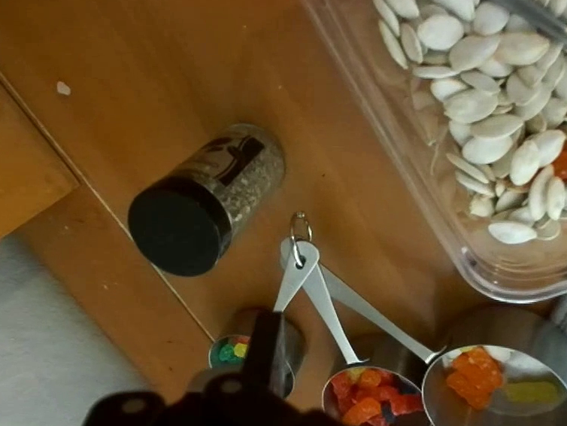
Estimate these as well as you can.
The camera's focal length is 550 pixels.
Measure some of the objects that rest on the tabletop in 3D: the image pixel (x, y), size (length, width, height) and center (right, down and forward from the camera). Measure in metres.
1. spice jar: [186, 221]; [0.043, 0.042, 0.089]; [-0.031, -0.012, 0.280] m

